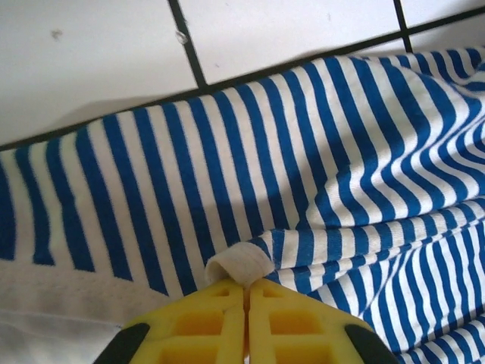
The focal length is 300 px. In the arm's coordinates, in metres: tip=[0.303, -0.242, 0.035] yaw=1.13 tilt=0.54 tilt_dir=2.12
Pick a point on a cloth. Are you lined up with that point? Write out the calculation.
Cloth: at (330, 172)
Spot straight below the gripper: (226, 271)
Error right in the image ≈ 0.043 m
Error up in the image ≈ 0.038 m
Image right, in the arm's axes = (cos(yaw), sin(yaw)) = (cos(1.13), sin(1.13)) = (0.427, 0.904)
Image up, in the arm's axes = (-sin(yaw), cos(yaw)) = (-0.904, 0.427)
Move = error right × image right + error up × image up = 0.043 × (0.427, 0.904) + 0.038 × (-0.904, 0.427) = (-0.016, 0.055) m
Target = tip + move = (0.303, -0.242) + (-0.016, 0.055) = (0.287, -0.187) m
Distance to move = √((-0.016)² + 0.055²) = 0.057 m
Lined up (within 0.02 m)? 0.057 ≥ 0.02, so no
